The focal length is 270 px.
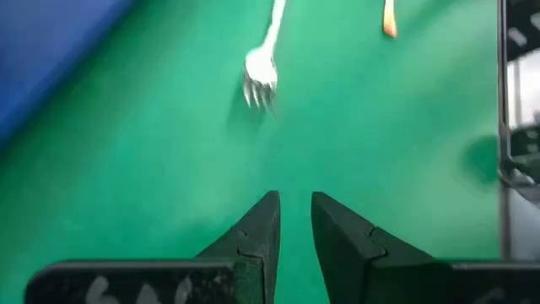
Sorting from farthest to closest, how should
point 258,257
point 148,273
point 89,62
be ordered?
point 89,62
point 258,257
point 148,273

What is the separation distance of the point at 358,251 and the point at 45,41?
25.2cm

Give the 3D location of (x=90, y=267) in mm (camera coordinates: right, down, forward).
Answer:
(-23, 14, 35)

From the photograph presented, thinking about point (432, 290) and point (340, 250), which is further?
point (340, 250)

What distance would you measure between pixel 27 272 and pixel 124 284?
18.1 cm

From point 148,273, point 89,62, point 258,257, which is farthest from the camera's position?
point 89,62

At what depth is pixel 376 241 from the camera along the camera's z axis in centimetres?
6.6

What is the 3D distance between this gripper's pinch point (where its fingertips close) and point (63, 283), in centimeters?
8.3

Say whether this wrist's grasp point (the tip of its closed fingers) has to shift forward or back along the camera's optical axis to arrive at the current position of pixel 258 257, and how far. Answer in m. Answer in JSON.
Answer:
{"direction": "back", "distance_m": 0.050}

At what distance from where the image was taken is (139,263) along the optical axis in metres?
0.035

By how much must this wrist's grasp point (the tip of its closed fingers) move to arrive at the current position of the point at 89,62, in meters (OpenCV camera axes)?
(-0.153, -0.092, 0.102)

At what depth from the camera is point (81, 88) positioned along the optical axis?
0.203m

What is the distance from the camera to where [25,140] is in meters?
0.177

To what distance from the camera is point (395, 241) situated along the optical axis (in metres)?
0.066

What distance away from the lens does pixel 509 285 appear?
0.036m

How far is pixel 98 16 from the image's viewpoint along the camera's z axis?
0.223 meters

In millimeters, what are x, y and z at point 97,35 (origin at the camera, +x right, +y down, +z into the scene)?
(-142, -97, 220)

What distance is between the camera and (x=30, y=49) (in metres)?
0.190

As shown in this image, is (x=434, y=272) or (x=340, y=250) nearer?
(x=434, y=272)

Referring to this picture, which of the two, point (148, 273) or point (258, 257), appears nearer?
point (148, 273)

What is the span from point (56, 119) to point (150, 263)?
209 millimetres

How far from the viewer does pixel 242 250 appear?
0.061 metres

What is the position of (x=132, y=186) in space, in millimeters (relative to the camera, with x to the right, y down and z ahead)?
(-102, 23, 200)

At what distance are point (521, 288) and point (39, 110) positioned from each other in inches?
9.82

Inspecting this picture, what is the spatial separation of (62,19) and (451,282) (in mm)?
281

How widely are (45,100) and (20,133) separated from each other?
1.07 inches
